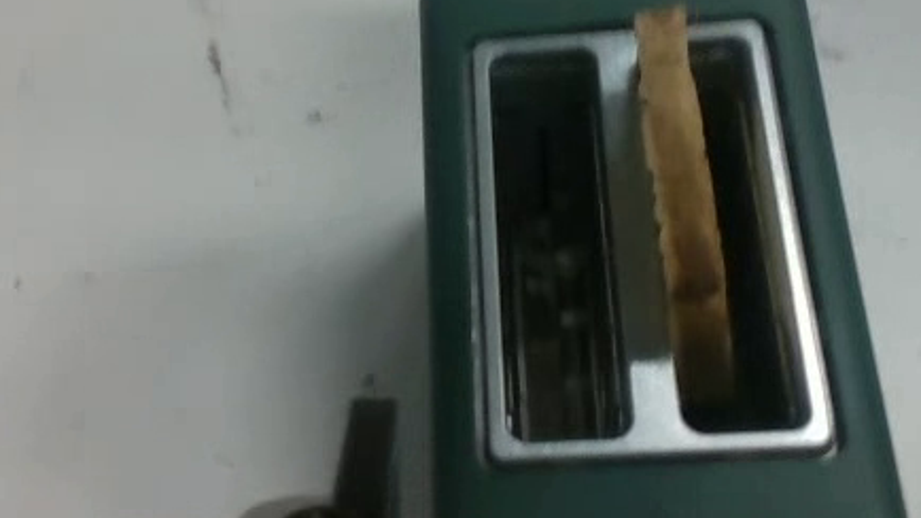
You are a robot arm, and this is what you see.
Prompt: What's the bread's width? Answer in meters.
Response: Just about 0.016 m.

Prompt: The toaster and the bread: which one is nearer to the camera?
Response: That's the bread.

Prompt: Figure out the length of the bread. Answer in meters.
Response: It's 0.114 m long.

